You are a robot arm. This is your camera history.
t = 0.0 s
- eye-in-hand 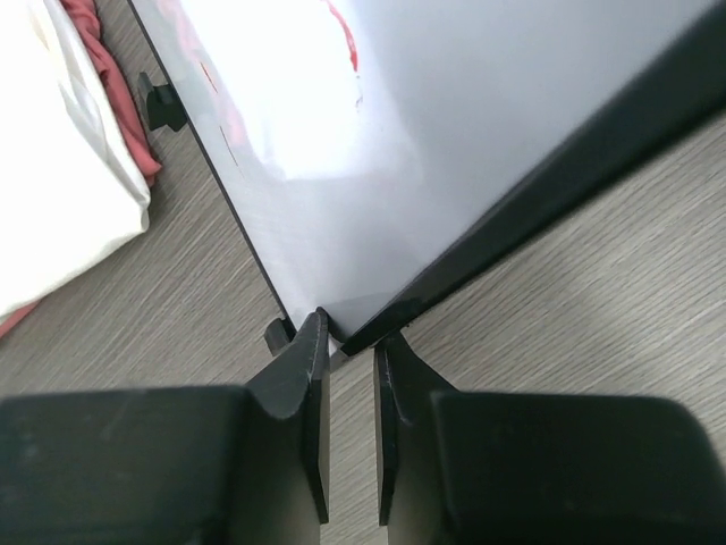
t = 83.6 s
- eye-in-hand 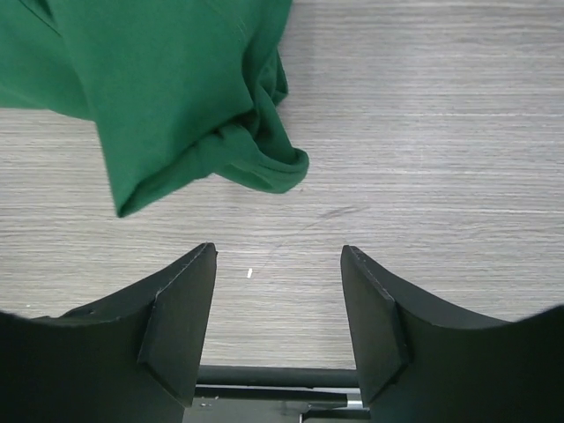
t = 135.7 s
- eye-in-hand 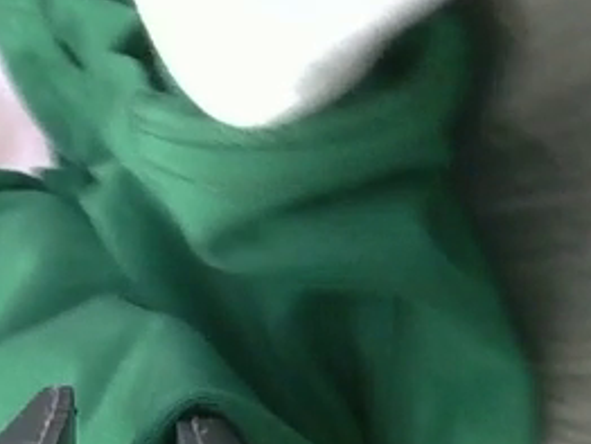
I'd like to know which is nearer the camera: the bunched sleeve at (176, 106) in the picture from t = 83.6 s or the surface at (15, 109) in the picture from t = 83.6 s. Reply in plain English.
Pretty sure it's the bunched sleeve at (176, 106) in the picture from t = 83.6 s.

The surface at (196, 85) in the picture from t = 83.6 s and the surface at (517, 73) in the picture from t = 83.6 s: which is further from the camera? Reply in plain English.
That's the surface at (517, 73) in the picture from t = 83.6 s.

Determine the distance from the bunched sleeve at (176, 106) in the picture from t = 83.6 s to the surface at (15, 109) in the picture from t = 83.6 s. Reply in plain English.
Around 161 mm.

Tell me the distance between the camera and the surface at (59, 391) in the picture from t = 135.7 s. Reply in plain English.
Looks like 135 mm.

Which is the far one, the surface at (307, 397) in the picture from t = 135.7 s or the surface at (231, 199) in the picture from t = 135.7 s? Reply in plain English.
The surface at (307, 397) in the picture from t = 135.7 s is the farther one.

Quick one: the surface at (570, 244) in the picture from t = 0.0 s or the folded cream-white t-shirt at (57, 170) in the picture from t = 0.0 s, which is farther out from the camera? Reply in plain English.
Farther: the folded cream-white t-shirt at (57, 170) in the picture from t = 0.0 s

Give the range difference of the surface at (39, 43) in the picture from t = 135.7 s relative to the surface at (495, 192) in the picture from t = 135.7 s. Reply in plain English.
It's 137 mm farther away.

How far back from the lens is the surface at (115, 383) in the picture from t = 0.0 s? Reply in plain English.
Around 293 mm.

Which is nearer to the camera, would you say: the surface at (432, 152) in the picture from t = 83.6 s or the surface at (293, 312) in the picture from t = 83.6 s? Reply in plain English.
Looks like the surface at (432, 152) in the picture from t = 83.6 s.

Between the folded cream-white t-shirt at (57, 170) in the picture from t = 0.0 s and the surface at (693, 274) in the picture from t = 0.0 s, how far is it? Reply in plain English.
Straight line: 305 mm.

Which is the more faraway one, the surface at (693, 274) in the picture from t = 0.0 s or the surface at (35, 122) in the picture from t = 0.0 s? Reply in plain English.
That's the surface at (35, 122) in the picture from t = 0.0 s.

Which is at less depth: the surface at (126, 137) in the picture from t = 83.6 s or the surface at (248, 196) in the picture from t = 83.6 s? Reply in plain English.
Going with the surface at (126, 137) in the picture from t = 83.6 s.

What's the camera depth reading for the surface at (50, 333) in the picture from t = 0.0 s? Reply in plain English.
Somewhere near 311 mm.

